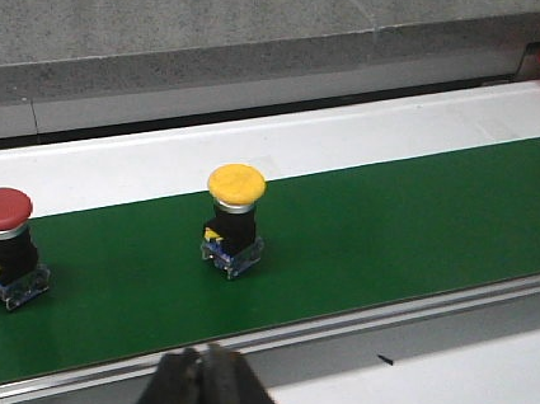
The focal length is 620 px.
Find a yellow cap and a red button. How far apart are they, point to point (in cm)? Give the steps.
Yellow cap: pixel (234, 183), depth ≈ 40.8 cm
Red button: pixel (0, 208), depth ≈ 37.9 cm
Difference across the image ≈ 14.5 cm
Depth difference = 40.8 - 37.9 = 2.9 cm
Straight-line distance = √(difference across the image² + depth difference²) = √(14.5² + 2.9²) = 14.8 cm
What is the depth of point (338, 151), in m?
0.669
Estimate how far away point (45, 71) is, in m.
0.611
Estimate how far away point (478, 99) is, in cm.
74.7
